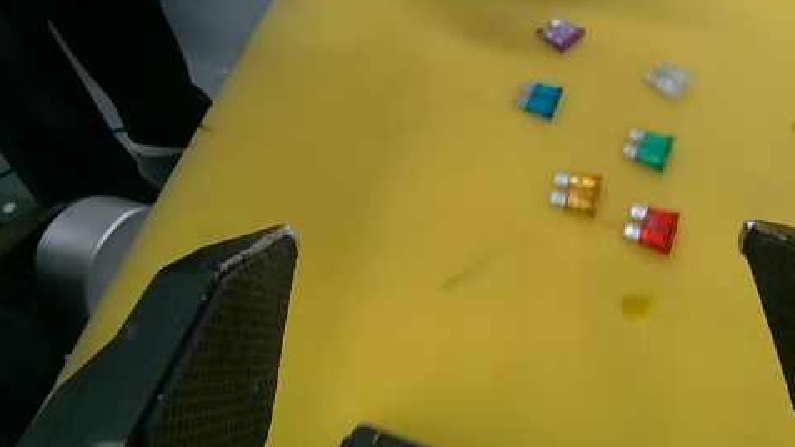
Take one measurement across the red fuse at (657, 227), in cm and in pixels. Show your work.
Real size ≈ 1.7 cm
Edge pixels: (633, 219), (674, 233)
Size in pixels = √((674 − 633)² + (233 − 219)²) = 43 px
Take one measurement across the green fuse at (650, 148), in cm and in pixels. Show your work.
Real size ≈ 1.8 cm
Edge pixels: (630, 142), (669, 155)
Size in pixels = √((669 − 630)² + (155 − 142)²) = 41 px
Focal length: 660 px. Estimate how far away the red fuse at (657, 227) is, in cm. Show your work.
Distance from the camera = focal length × real size / size in pixels = 660 × 1.7 / 43 = 26.1 cm
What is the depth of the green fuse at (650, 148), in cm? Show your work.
Distance from the camera = focal length × real size / size in pixels = 660 × 1.8 / 41 = 29.0 cm
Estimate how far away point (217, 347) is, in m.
0.070
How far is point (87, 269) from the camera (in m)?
0.351
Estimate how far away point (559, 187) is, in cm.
27.2
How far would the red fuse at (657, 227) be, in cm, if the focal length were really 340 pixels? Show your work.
Distance from the camera = focal length × real size / size in pixels = 340 × 1.7 / 43 = 13.4 cm
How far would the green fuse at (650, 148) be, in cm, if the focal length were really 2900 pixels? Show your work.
Distance from the camera = focal length × real size / size in pixels = 2900 × 1.8 / 41 = 127.3 cm
